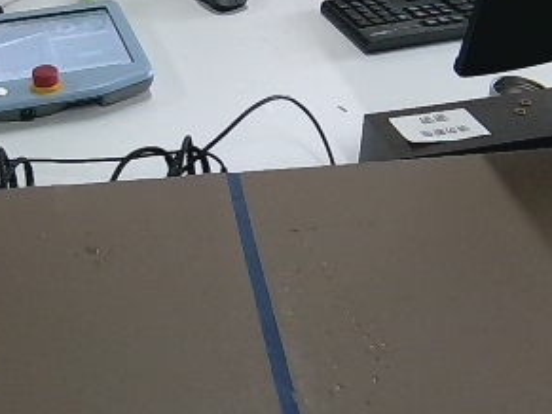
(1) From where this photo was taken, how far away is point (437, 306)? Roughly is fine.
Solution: 59 centimeters
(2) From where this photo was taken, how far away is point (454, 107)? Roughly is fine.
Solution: 86 centimeters
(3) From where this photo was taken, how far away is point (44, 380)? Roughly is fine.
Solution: 52 centimeters
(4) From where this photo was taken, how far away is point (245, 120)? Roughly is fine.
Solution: 95 centimeters
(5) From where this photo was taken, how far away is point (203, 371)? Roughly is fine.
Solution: 53 centimeters
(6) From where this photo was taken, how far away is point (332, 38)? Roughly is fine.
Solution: 112 centimeters
